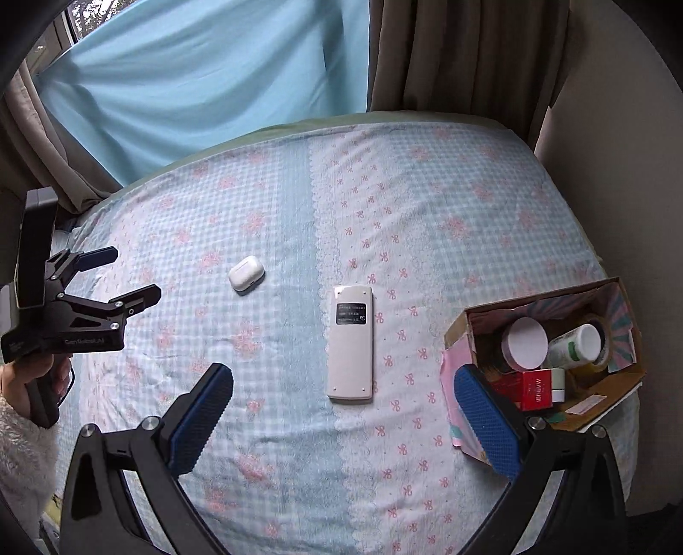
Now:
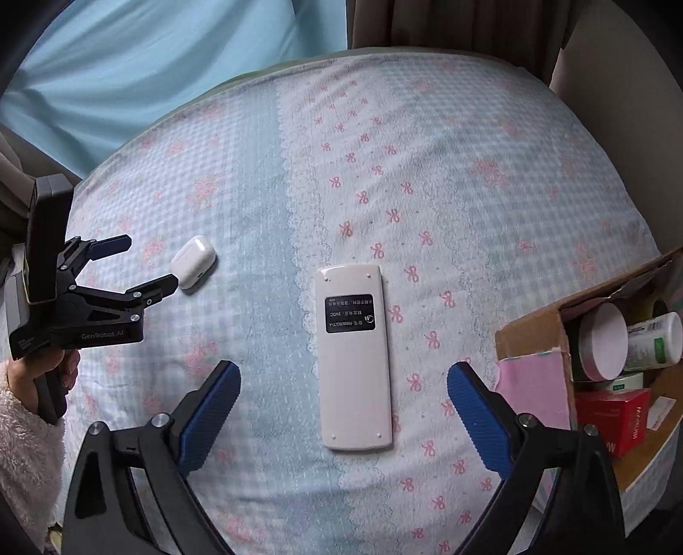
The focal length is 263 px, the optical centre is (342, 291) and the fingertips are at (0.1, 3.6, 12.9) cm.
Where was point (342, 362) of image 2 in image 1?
[344, 343]
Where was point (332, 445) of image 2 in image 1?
[333, 394]
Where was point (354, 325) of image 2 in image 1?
[353, 320]
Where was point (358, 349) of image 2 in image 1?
[354, 336]
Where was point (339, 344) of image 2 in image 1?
[343, 332]
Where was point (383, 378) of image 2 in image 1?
[369, 356]
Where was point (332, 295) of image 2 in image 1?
[341, 302]
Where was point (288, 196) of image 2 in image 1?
[317, 237]
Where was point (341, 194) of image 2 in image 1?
[352, 240]
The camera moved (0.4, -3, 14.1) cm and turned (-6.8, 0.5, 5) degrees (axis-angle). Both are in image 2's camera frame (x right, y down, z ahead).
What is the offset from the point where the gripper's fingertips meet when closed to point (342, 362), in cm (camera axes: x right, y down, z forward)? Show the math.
In image 1: (344, 343)
Lens distortion: small
With the camera's turn undone = (344, 343) rotated by (6.8, -0.5, -5) degrees = (345, 311)
Parallax in y = 311 − 362 = -51 px
Pixels from centre = 311 − 291 = 20 px
Depth = (focal length × move down − pixels from centre × move ahead) / parallax = (263 × (-3) − 20 × 14.1) / (-51) = (-789 − 282) / (-51) = -1071 / (-51) = 21.0 cm
Right of the camera ≈ 0.1 cm
Down from the camera ≈ 5.8 cm
From the fingertips = (right, down, depth) − fingertips = (0.1, 5.8, 21.0) − (0.1, 3.6, 12.9) = (0.0, 2.2, 8.1) cm
Would closing now pinch that exact spot? no
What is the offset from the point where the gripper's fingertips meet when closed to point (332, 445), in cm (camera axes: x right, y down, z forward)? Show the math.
In image 1: (333, 394)
Lens distortion: too large to triangulate
Estimated depth ≈ 18.4 cm
Right of the camera ≈ -0.8 cm
Down from the camera ≈ 12.2 cm
From the fingertips = (right, down, depth) − fingertips = (-0.8, 12.2, 18.4) − (0.1, 3.6, 12.9) = (-0.9, 8.6, 5.5) cm
Would closing now pinch that exact spot? no
